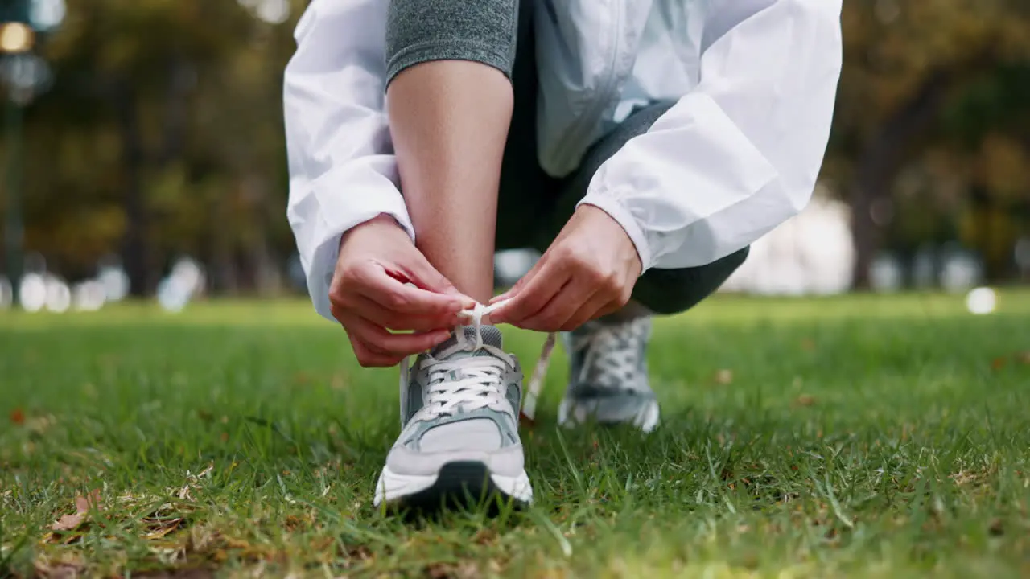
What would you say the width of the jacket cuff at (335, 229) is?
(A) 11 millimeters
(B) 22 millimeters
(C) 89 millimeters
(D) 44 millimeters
C
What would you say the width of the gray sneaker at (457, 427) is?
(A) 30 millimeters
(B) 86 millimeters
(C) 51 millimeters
B
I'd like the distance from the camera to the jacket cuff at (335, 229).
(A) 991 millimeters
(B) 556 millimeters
A
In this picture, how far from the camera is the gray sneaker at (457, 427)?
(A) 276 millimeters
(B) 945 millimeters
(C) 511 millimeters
B
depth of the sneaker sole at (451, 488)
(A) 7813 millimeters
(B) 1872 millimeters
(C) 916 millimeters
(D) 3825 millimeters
C
